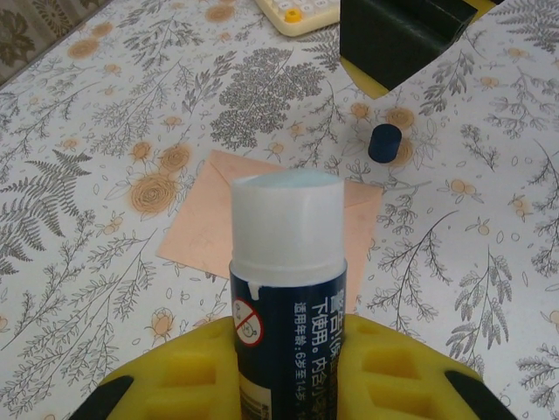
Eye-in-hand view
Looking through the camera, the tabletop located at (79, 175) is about 33 cm away.
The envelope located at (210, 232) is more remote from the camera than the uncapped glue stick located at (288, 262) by 22 cm.
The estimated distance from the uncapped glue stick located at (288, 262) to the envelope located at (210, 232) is 23 cm.
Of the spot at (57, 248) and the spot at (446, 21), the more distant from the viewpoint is the spot at (57, 248).
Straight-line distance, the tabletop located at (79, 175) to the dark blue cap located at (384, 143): 29 cm.
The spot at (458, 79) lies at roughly 35 cm from the camera.
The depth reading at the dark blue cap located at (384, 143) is 29 cm.
